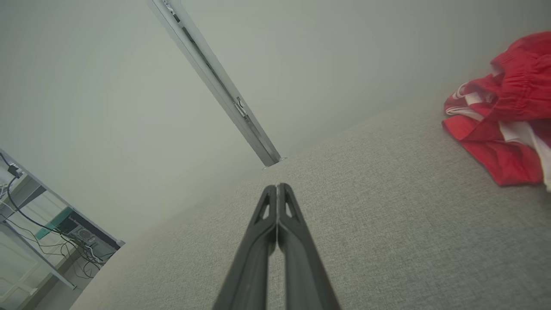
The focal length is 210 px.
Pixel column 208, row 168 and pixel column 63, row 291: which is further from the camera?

Pixel column 63, row 291

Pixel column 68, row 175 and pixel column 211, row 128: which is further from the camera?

Pixel column 68, row 175

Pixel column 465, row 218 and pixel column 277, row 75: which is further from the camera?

Pixel column 277, row 75

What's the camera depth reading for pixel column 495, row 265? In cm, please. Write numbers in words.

Fourteen centimetres

